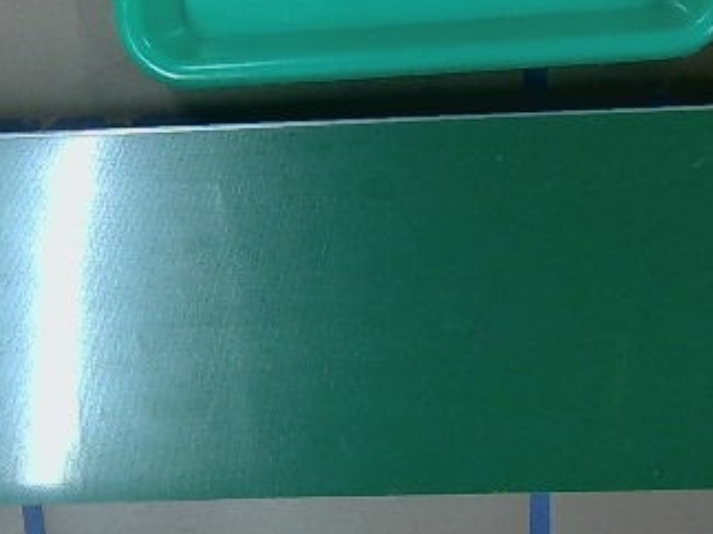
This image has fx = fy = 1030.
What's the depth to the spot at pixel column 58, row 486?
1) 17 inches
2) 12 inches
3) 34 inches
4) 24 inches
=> 1
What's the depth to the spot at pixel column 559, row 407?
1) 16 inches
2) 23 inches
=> 1
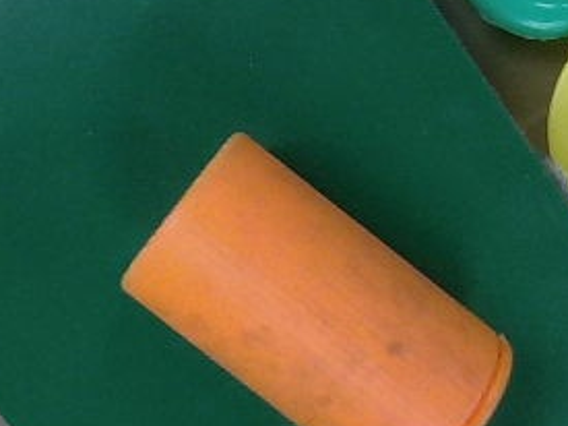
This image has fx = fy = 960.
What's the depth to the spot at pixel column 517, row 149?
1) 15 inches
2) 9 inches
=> 2
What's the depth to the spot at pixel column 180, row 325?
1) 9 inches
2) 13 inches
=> 1
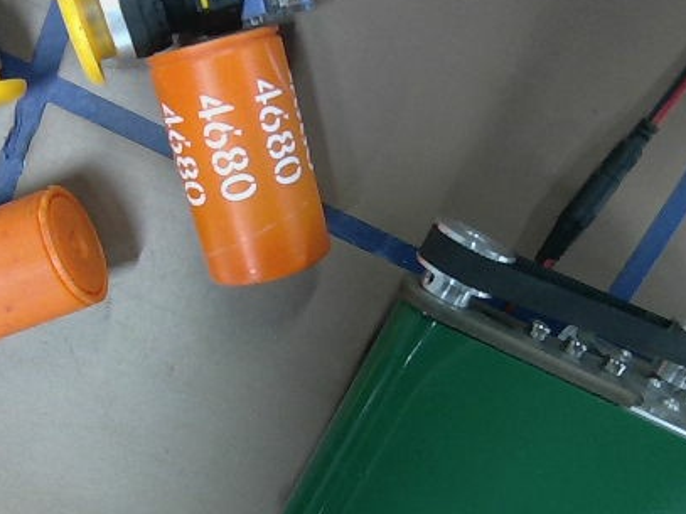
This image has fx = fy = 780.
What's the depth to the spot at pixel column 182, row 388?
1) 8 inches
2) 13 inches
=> 2
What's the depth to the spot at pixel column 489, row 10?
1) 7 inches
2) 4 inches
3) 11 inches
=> 3
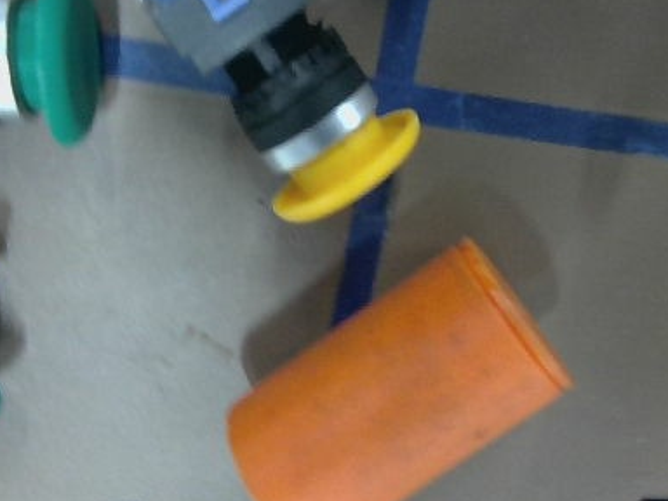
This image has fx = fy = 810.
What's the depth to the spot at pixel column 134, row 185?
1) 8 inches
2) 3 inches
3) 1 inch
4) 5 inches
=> 1
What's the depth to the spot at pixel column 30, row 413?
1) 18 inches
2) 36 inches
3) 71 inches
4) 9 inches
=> 4
